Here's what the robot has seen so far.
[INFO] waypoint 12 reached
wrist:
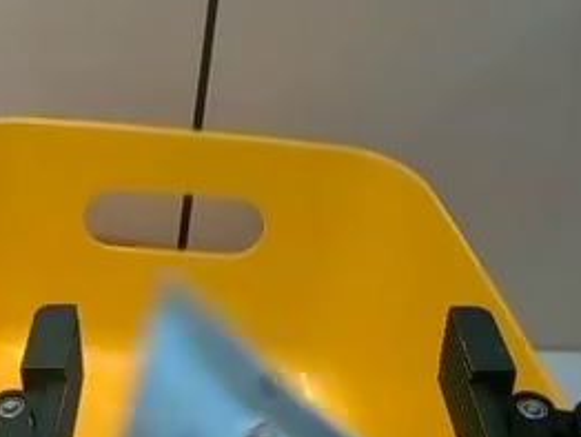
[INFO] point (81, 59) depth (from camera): 0.36 m
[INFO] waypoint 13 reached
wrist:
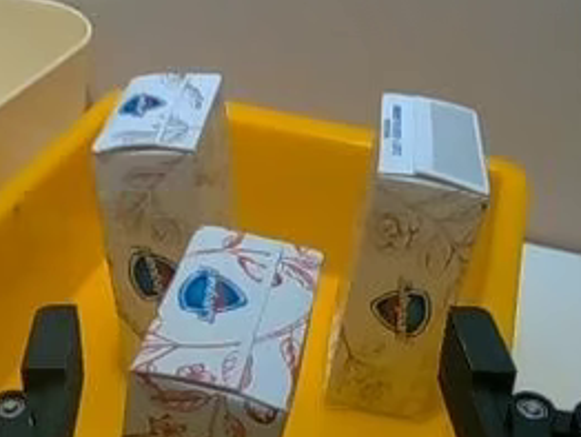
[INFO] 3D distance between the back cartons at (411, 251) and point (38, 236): 0.14 m
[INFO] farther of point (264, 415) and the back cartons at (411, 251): The back cartons at (411, 251)
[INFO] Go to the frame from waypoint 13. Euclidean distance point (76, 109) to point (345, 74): 0.13 m
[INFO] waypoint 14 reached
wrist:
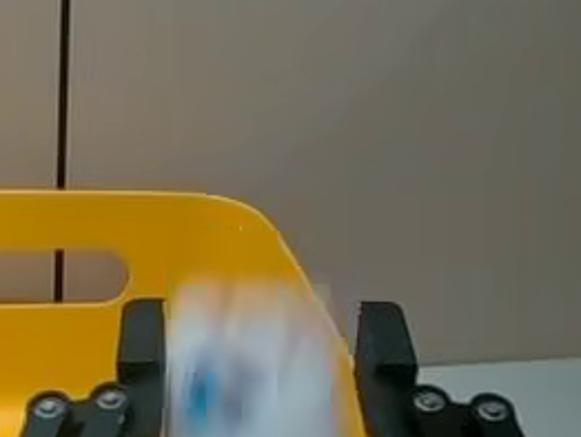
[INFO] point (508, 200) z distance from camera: 0.49 m
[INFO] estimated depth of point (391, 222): 0.47 m
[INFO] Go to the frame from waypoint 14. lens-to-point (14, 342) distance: 0.42 m
